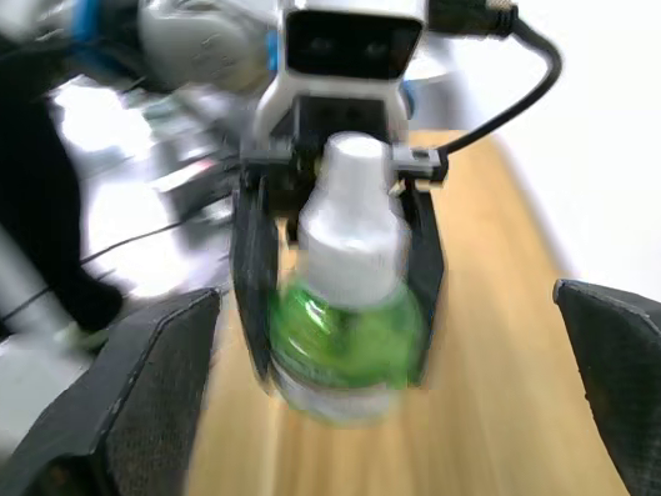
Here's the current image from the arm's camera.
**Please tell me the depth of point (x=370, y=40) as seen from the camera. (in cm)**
Point (x=370, y=40) sits about 15.4 cm away.

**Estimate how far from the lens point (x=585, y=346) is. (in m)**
The depth is 0.089 m.

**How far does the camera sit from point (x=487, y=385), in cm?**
Roughly 33.8 cm.

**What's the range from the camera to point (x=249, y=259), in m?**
Somewhere near 0.151 m.

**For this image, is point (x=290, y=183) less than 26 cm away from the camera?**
Yep

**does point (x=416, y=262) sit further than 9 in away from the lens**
Nope

